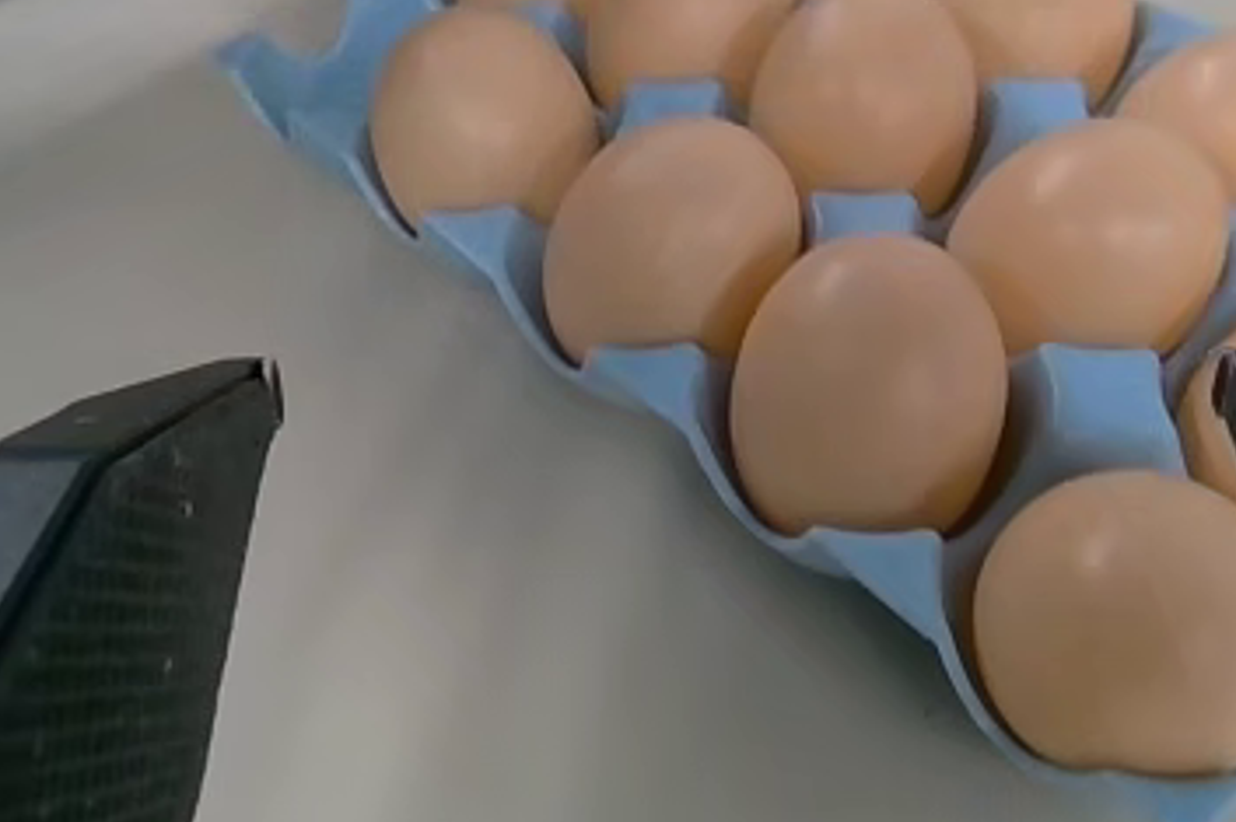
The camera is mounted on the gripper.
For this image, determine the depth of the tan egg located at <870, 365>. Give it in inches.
7.2

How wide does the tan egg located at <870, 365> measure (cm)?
3.7

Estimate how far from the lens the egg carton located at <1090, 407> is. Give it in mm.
192

